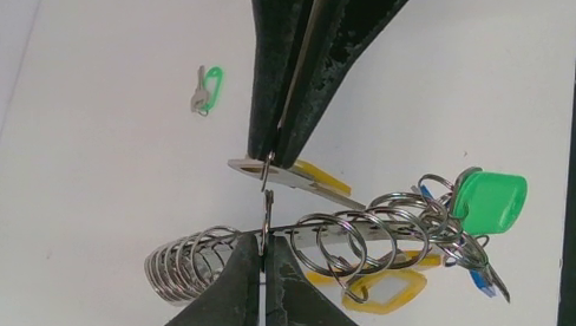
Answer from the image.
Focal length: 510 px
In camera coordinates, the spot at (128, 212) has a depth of 543 mm.
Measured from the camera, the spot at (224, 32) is 550 mm away.
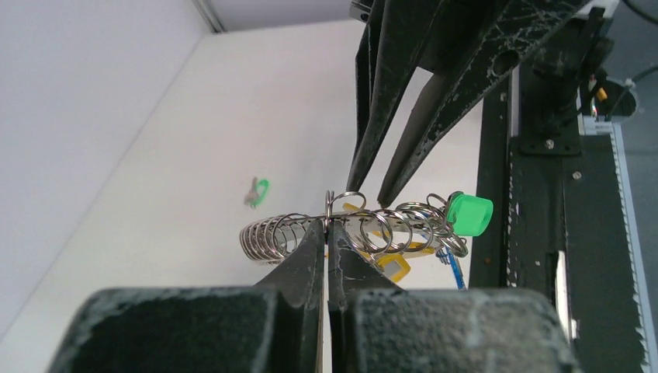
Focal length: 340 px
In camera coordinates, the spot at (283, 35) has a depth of 778 mm.
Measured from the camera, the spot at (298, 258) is 100 mm away.
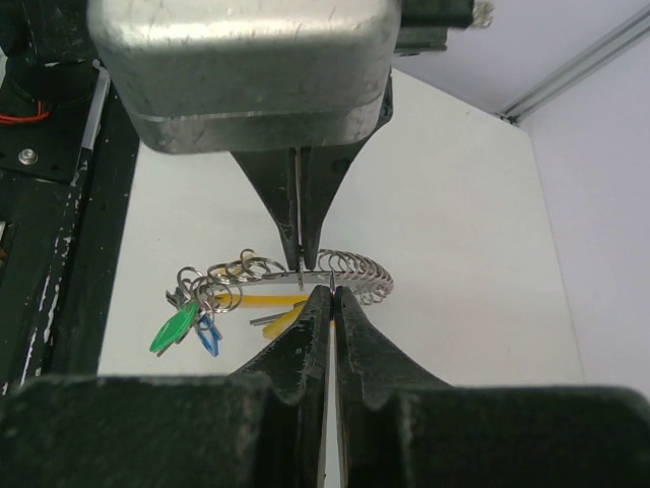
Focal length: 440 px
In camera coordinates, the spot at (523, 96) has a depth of 878 mm.
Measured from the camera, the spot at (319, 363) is 84 mm away.
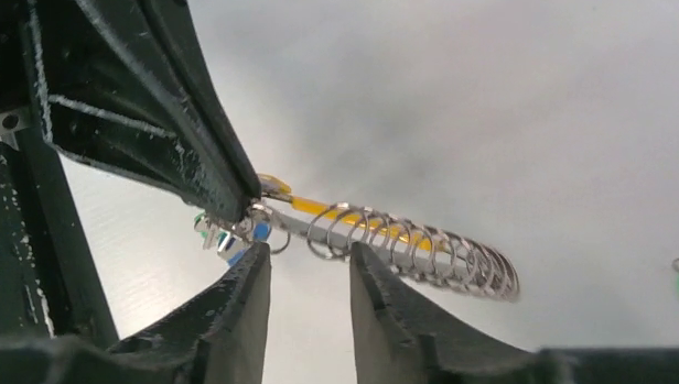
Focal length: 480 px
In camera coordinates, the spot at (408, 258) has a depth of 169 mm.
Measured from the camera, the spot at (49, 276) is 330 mm away.
